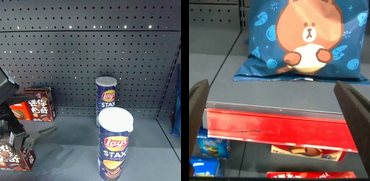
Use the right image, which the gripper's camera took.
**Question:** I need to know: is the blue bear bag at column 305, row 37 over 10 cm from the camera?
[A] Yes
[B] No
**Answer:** A

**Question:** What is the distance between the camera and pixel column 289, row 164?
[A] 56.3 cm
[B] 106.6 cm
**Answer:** A

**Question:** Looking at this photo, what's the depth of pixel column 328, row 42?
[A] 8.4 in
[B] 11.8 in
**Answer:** A

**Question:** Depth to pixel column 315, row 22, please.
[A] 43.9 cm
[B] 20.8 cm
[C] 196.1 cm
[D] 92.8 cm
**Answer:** B

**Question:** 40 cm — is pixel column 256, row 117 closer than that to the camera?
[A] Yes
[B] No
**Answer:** A

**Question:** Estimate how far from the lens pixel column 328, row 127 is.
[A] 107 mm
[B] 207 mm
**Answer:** B

